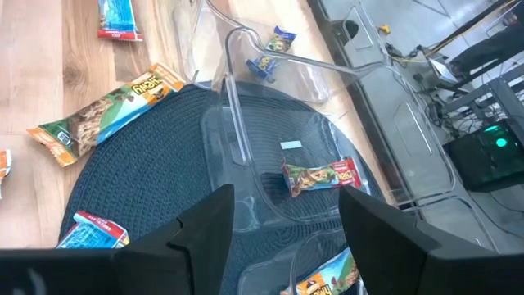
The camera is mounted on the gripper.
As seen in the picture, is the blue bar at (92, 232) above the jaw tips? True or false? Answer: false
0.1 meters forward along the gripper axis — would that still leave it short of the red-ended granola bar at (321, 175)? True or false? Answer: true
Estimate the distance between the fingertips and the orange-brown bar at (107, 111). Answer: approx. 0.200 meters
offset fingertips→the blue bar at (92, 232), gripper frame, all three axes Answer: left by 0.133 meters, down by 0.067 meters, forward by 0.060 meters
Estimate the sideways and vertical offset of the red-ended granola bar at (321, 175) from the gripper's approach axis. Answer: right by 0.055 meters, down by 0.081 meters
